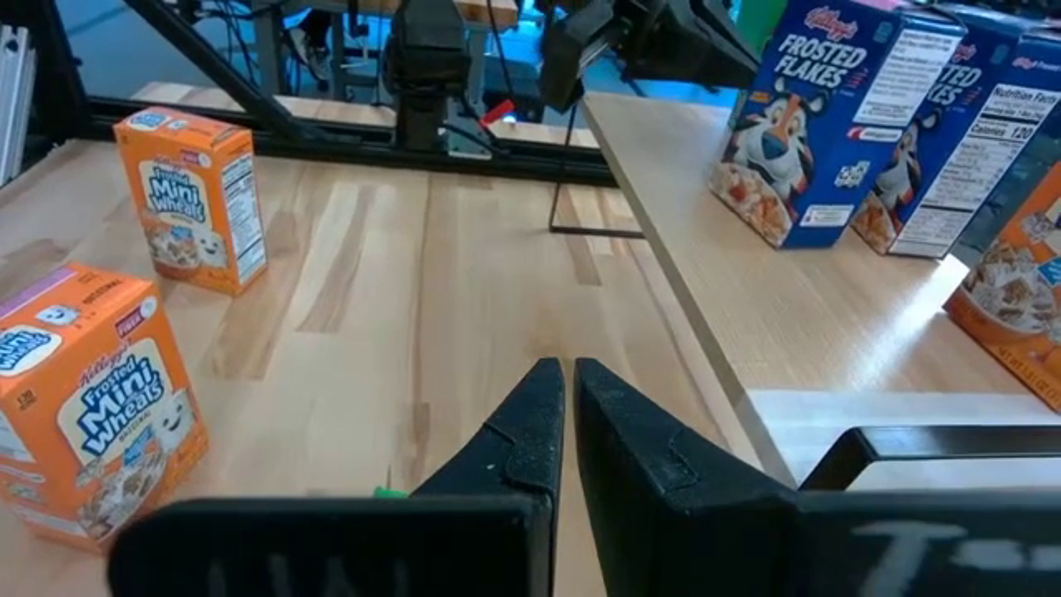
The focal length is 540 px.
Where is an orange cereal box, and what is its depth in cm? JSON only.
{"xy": [1003, 305], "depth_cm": 24.5}
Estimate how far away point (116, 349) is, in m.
0.228
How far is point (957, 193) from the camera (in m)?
0.290
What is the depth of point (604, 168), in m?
0.671
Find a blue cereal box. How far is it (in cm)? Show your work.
Pixel: (856, 57)
Edge pixels: (761, 68), (891, 148)
Apparent span = √((891 - 761)² + (148 - 68)²) = 153 px
Actual span ≈ 7.7 cm
Depth = focal length · actual span / apparent span = 540 · 7.7 / 153 = 27.2 cm
